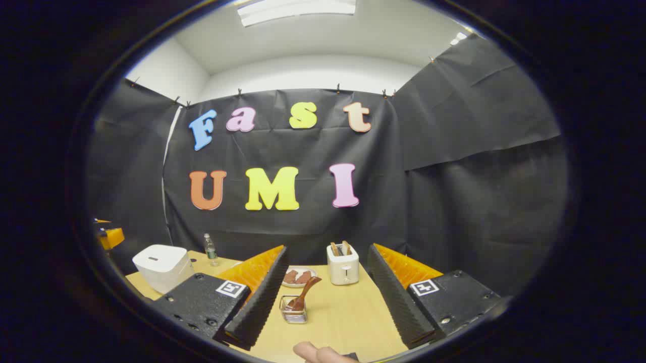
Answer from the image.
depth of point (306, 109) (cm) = 113.1
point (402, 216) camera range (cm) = 102.8
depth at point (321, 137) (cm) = 110.5
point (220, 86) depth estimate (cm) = 141.1
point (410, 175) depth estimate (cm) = 100.5
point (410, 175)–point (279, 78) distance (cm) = 177.0
